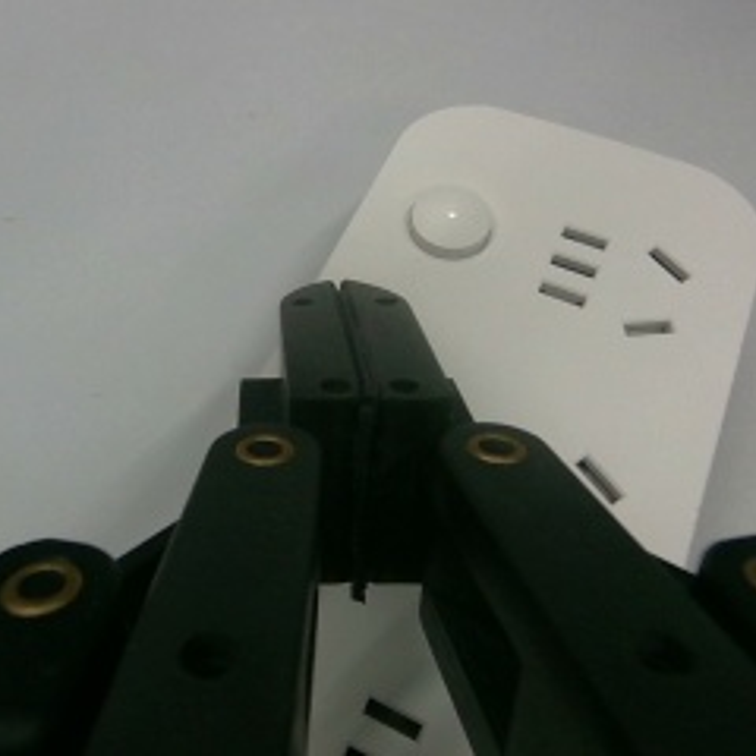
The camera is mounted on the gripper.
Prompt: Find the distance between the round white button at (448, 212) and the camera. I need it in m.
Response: About 0.12 m

